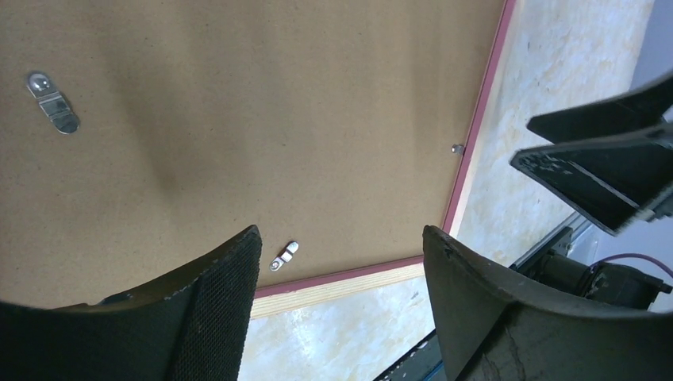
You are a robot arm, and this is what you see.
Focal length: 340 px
The horizontal offset in the image from the tool tip to the small metal clip at pixel x=52, y=102 is 0.12 m left.
Measured along the approach axis, the fingertips are short of the small metal clip at pixel x=52, y=102 by 0.03 m.
